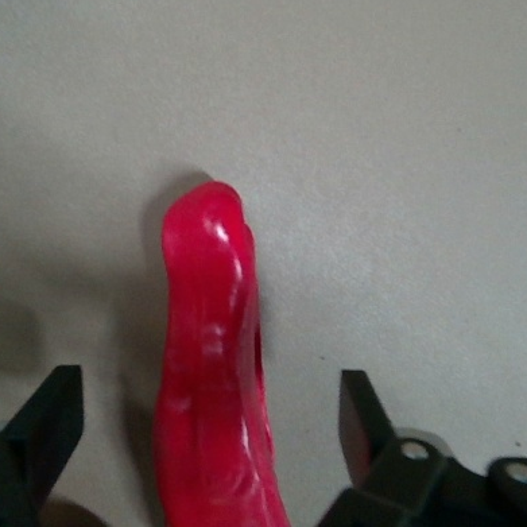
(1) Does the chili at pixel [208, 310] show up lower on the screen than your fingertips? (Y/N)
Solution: N
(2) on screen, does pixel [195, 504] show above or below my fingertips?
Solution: below
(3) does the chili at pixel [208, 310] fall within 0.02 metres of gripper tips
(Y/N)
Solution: N
